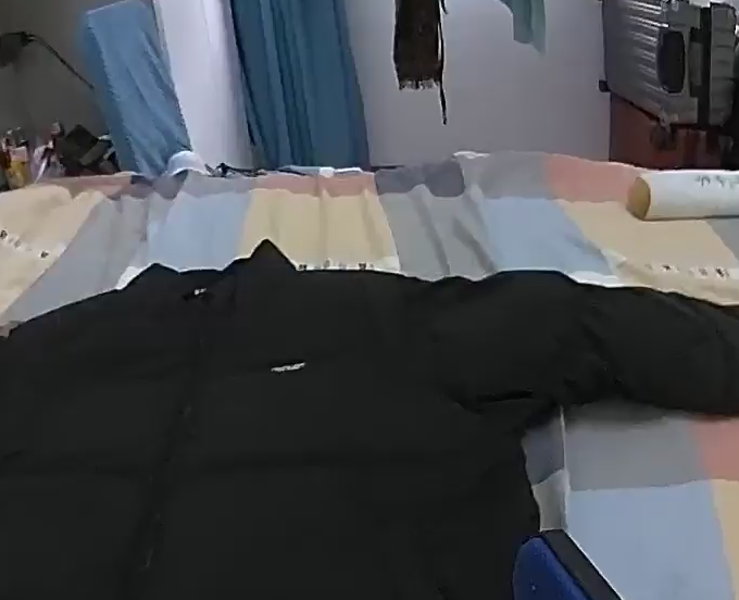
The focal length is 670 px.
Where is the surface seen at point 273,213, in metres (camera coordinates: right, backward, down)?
(-0.147, -1.025, -0.134)

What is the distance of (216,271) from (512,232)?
0.409 m

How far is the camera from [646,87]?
1936 millimetres

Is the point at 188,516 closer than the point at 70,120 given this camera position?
Yes

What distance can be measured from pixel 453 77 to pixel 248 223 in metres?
1.612

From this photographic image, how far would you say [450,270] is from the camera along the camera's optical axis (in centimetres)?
83.2

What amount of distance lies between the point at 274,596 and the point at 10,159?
1.432 metres

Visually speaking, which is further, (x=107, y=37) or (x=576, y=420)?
(x=107, y=37)

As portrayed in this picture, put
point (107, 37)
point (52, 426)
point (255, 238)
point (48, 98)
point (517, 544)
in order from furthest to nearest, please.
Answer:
point (48, 98) > point (107, 37) > point (255, 238) > point (52, 426) > point (517, 544)

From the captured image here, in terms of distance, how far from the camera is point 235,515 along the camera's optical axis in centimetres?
46.4

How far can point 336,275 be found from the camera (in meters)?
0.745

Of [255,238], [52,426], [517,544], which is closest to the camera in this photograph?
[517,544]

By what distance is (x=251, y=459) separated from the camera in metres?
0.520

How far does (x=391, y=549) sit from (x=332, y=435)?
126 mm

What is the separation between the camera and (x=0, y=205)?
99.0cm

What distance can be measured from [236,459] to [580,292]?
13.90 inches

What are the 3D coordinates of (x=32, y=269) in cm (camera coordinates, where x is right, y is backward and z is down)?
(-50.6, -92.1, -5.2)

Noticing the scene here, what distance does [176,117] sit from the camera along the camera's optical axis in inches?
60.26

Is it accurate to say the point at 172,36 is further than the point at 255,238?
Yes

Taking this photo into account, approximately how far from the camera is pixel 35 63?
152.3 cm

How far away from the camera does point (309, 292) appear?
2.356ft

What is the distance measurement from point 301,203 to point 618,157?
168.4 centimetres

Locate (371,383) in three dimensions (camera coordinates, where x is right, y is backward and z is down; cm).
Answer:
(0.2, -60.0, 7.4)
